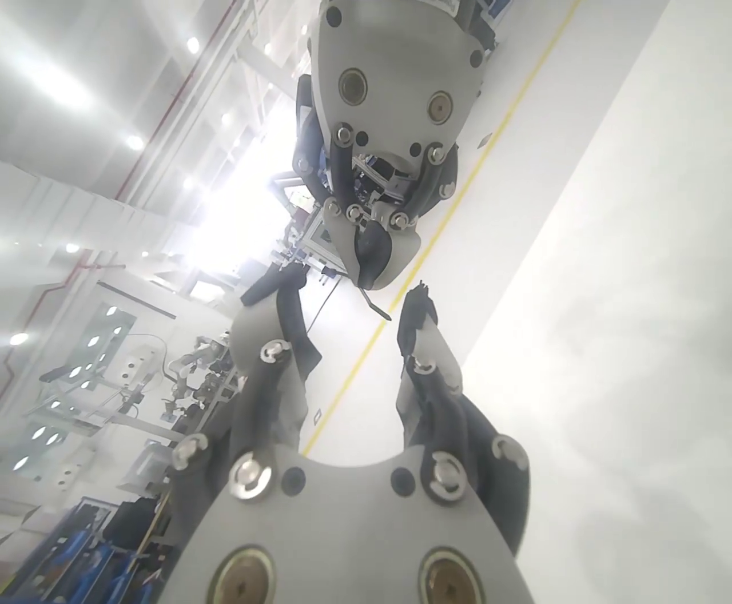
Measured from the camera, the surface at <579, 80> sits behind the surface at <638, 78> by 129 cm.
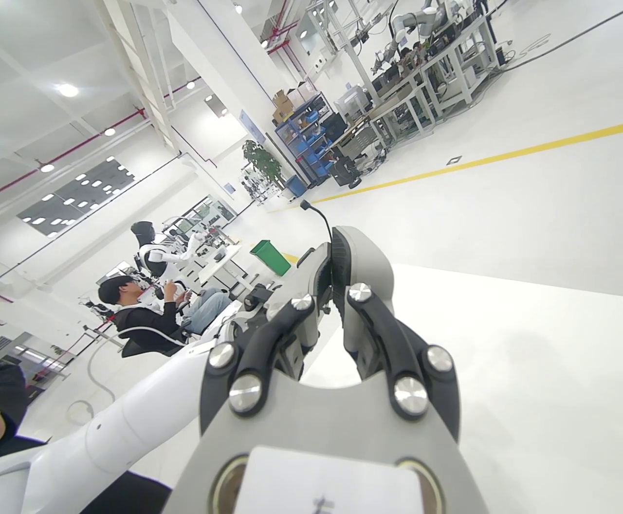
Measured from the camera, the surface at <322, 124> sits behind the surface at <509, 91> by 208 cm.
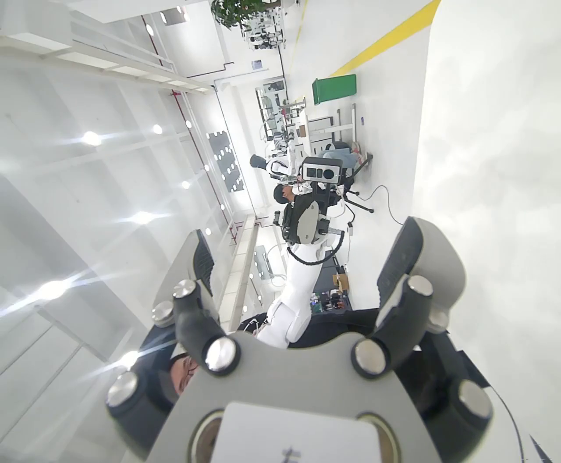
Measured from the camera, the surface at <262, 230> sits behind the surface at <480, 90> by 737 cm.
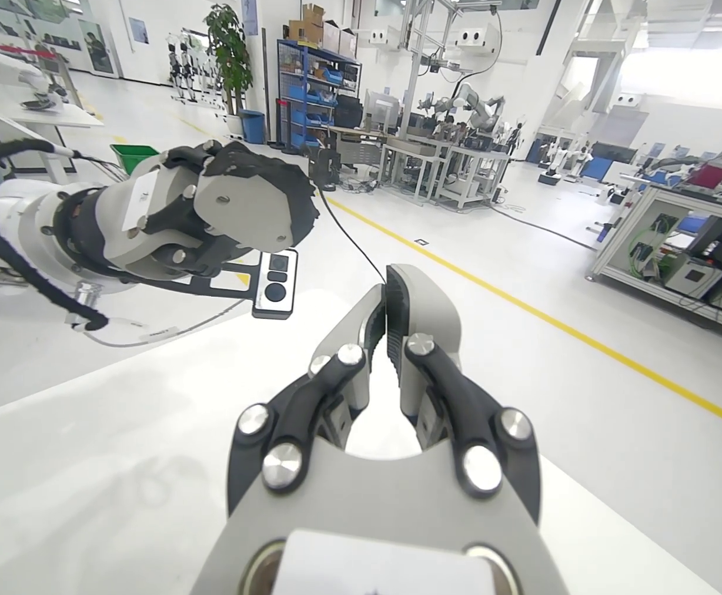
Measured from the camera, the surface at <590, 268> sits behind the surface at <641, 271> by 50 cm.
